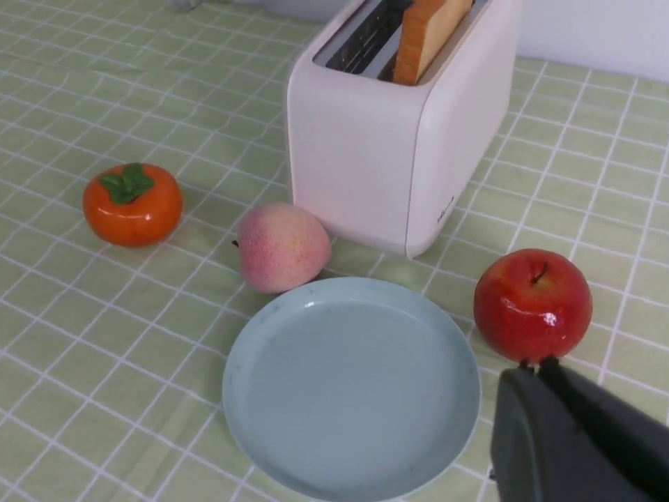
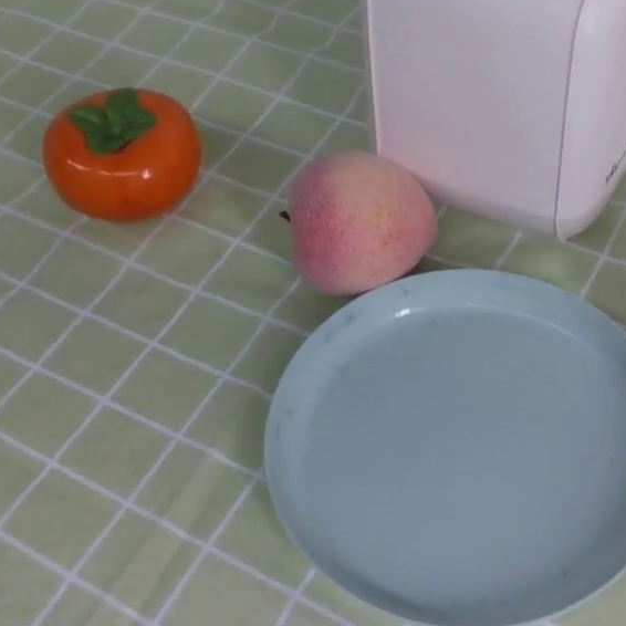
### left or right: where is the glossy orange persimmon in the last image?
Left

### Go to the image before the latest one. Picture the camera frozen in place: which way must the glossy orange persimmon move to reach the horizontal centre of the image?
Right

